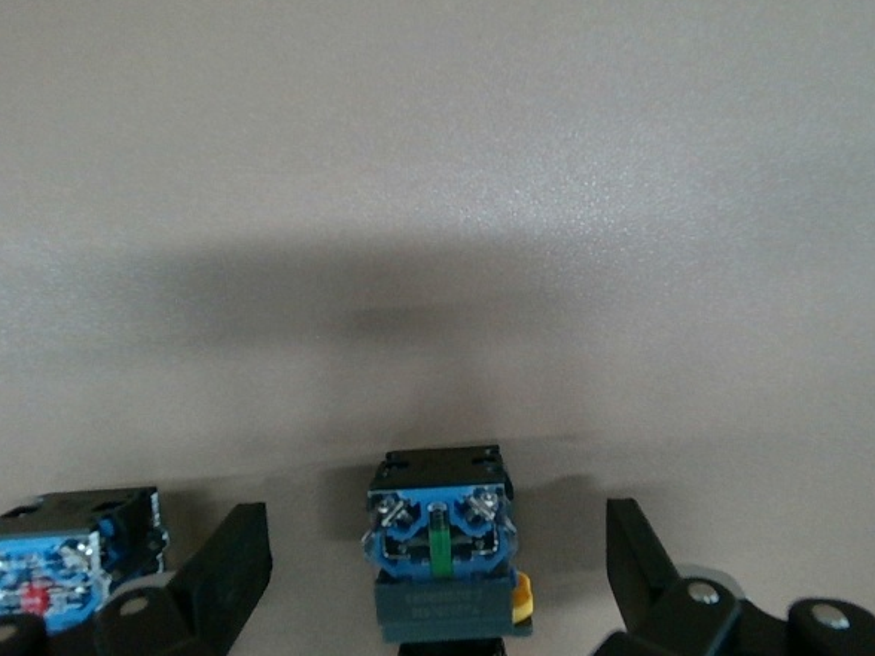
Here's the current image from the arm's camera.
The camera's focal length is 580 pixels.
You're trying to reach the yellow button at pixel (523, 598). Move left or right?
right
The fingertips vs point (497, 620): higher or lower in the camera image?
higher
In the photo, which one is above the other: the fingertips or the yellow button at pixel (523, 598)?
the fingertips
